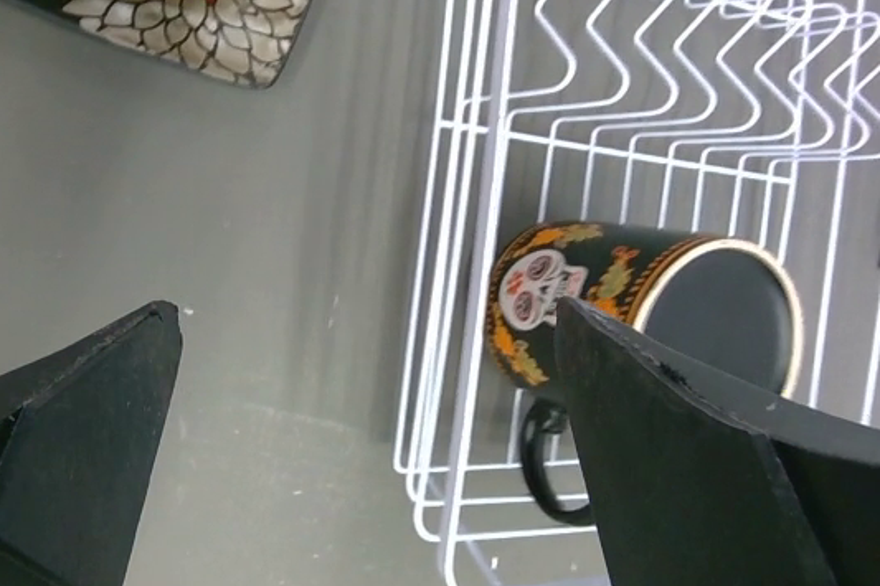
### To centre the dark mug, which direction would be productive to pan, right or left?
Right

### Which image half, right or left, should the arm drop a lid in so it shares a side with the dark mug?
Right

